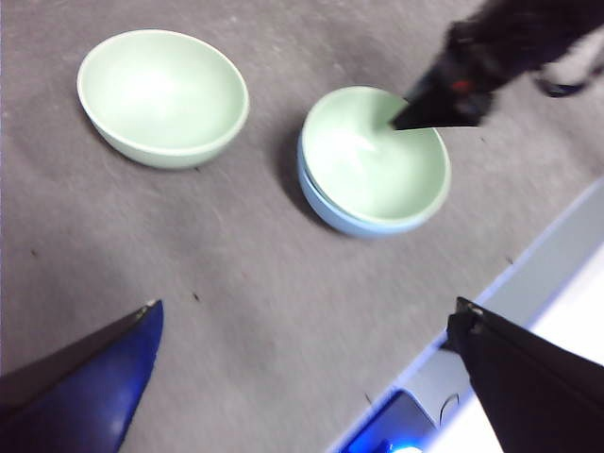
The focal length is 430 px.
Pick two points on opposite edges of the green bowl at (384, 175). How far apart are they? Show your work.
Actual size ≈ 14.5 cm
Edge pixels: (316, 103), (433, 213)
Size in the image = √((433 - 316)² + (213 - 103)²) = 161 px
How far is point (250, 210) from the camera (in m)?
0.40
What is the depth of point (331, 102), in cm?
40.4
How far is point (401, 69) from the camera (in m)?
0.56
